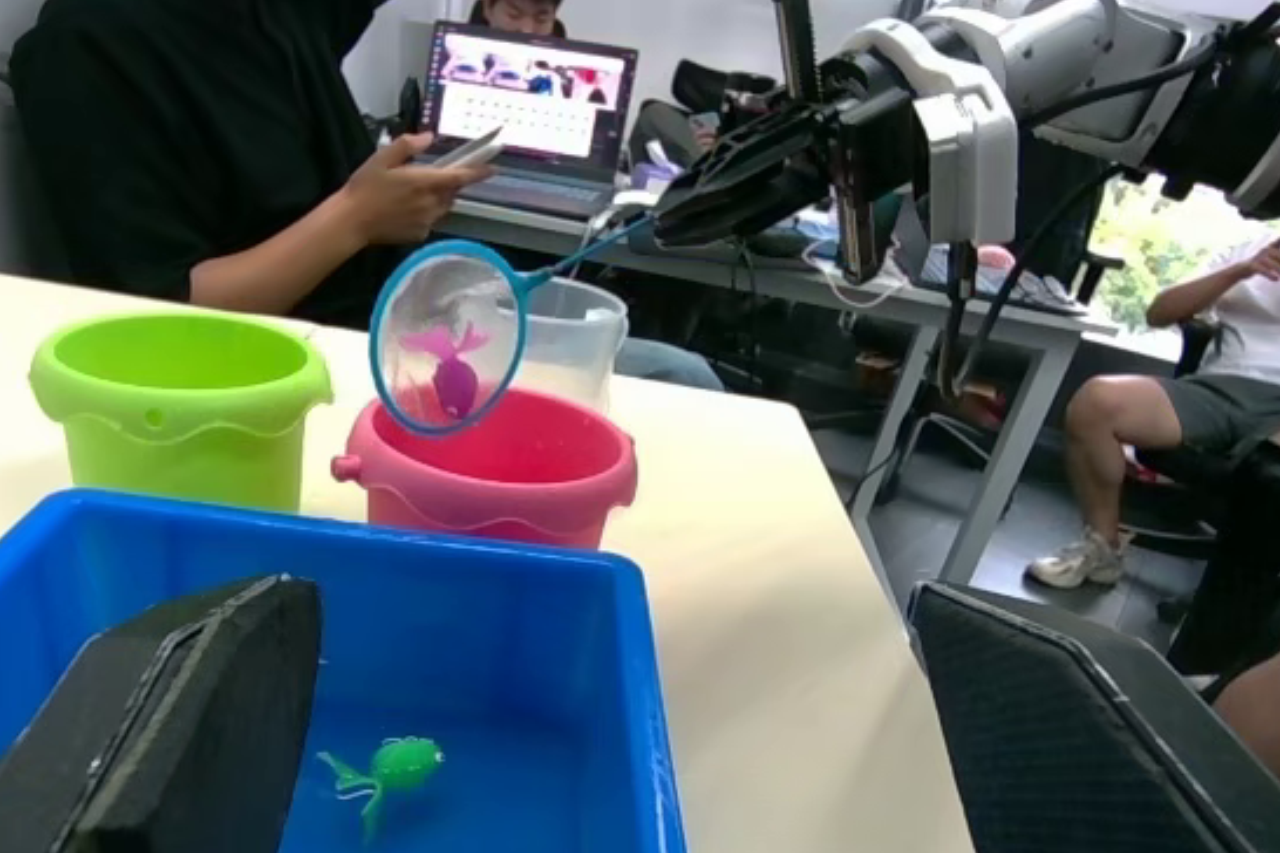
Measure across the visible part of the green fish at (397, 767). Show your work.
Real span ~ 2.7 cm
Edges: (356, 791), (436, 746)
Apparent span = sqrt((436 - 356)**2 + (791 - 746)**2) = 92 px
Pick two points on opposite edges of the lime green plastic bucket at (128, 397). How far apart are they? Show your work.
Real span ~ 10.3 cm
Edges: (32, 385), (304, 420)
Apparent span = sqrt((304 - 32)**2 + (420 - 385)**2) = 274 px
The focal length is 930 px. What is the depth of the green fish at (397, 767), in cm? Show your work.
Distance from the camera = focal length * real span / apparent span = 930 * 2.7 / 92 = 27.3 cm
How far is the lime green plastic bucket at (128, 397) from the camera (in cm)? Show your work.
Distance from the camera = focal length * real span / apparent span = 930 * 10.3 / 274 = 35.0 cm
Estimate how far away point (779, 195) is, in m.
0.33
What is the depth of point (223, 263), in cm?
89.2
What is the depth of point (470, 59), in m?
1.29
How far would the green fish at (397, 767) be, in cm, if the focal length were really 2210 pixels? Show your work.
Distance from the camera = focal length * real span / apparent span = 2210 * 2.7 / 92 = 64.9 cm
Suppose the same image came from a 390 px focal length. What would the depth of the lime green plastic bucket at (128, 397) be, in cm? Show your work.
Distance from the camera = focal length * real span / apparent span = 390 * 10.3 / 274 = 14.7 cm
